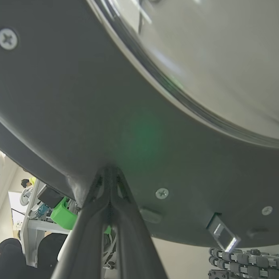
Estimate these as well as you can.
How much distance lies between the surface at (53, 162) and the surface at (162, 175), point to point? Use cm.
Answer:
5.9
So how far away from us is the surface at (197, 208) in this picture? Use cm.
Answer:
12.8
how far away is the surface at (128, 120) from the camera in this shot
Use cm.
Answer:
9.5
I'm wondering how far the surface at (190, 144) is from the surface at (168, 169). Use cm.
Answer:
1.7
